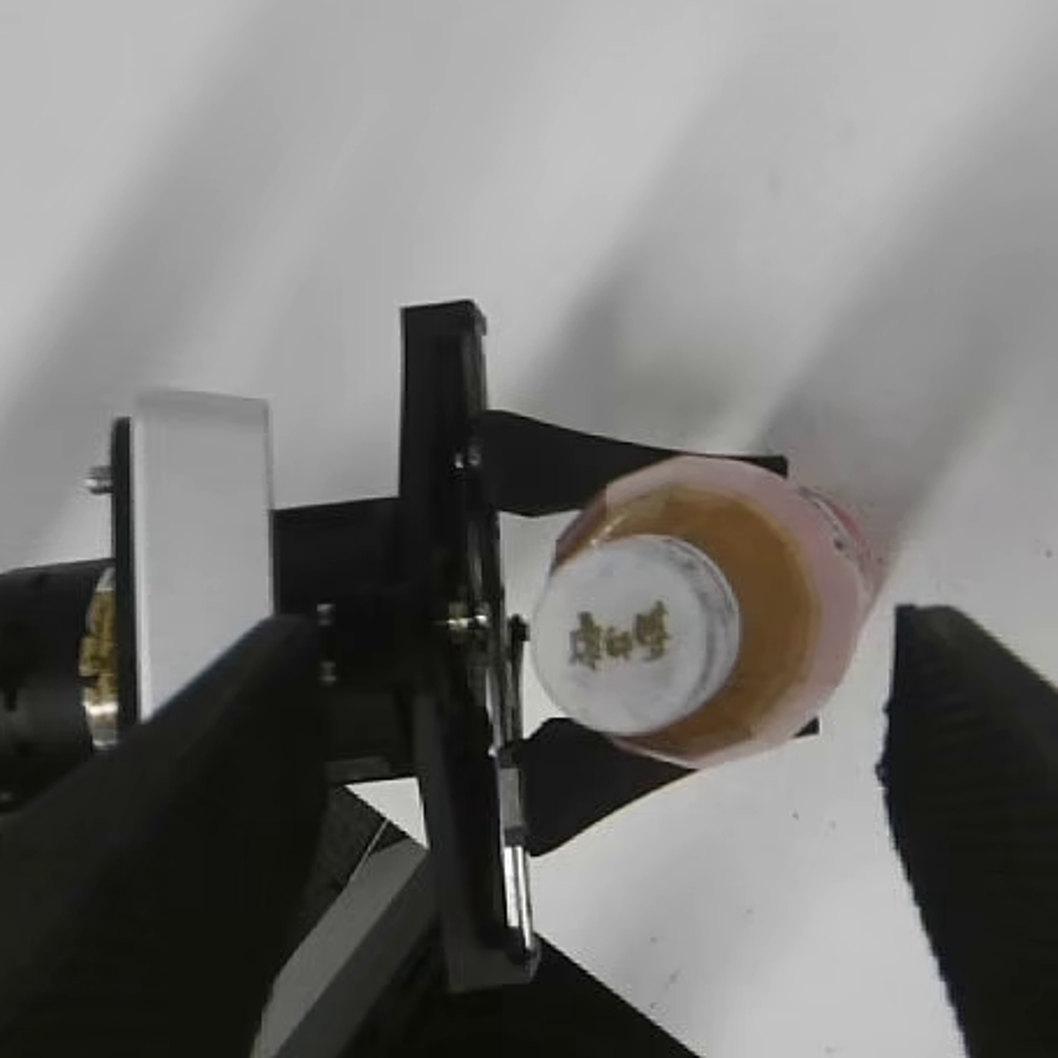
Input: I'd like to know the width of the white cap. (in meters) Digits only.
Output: 0.031
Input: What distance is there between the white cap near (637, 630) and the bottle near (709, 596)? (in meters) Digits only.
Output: 0.012
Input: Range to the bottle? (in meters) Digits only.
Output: 0.167
